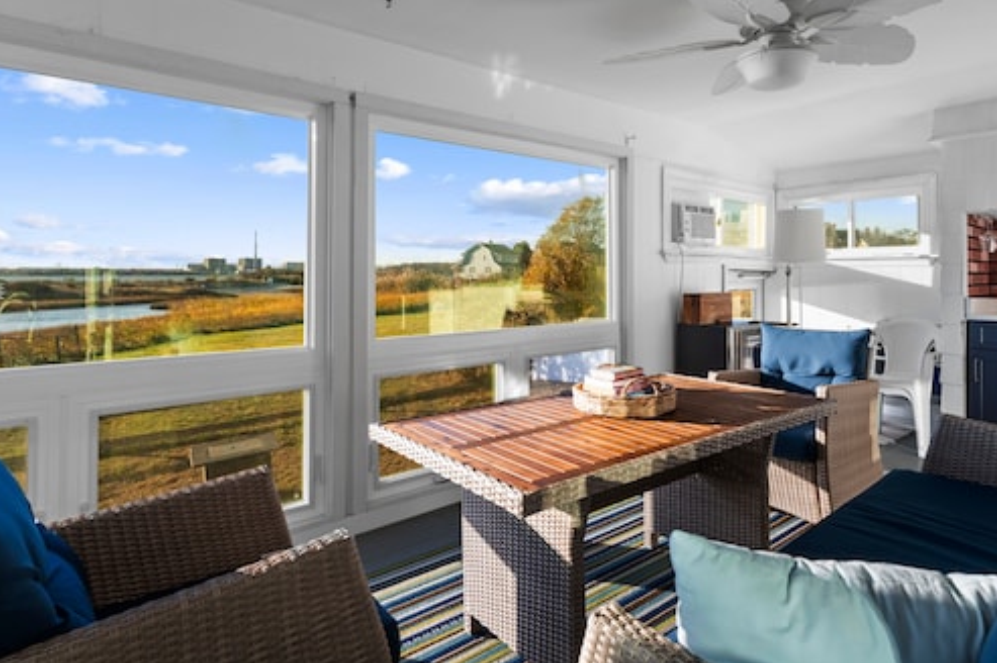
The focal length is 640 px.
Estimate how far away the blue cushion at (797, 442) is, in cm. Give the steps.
Edges: (774, 442), (817, 442)
True size ≈ 18.8 cm
Apparent size = 817 - 774 = 43 px
Depth = focal length × true size / apparent size = 640 × 18.8 / 43 = 279.8 cm
